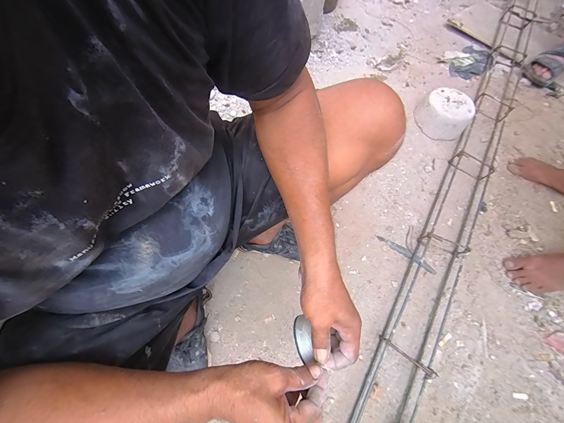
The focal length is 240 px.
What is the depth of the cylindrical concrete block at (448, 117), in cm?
87.1
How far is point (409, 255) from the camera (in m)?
0.710
